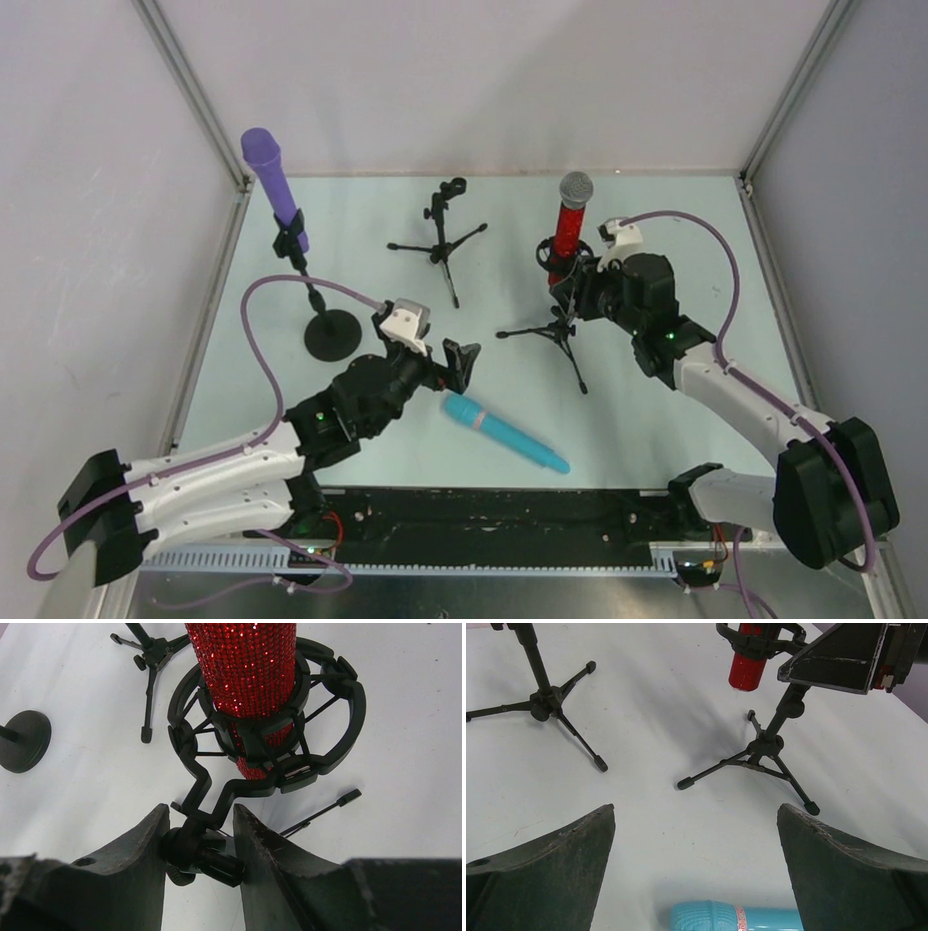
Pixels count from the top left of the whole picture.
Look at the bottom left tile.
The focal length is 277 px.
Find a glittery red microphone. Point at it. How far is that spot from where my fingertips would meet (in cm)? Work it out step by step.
Where the fingertips would meet: at (202, 809), depth ~ 14.9 cm
Glittery red microphone: at (246, 668), depth ~ 10.4 cm
Ahead = object depth - fingertip depth = 10.4 - 14.9 = -4.5 cm
Right of the fingertips ~ 1.7 cm
Down from the fingertips ~ -5.9 cm
Straight-line distance = sqrt(ahead**2 + right**2 + down**2) = sqrt((-4.5)**2 + 1.7**2 + (-5.9)**2) = 7.6 cm
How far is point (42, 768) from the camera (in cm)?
43.7
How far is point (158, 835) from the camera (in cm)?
11.1
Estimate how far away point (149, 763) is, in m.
0.37
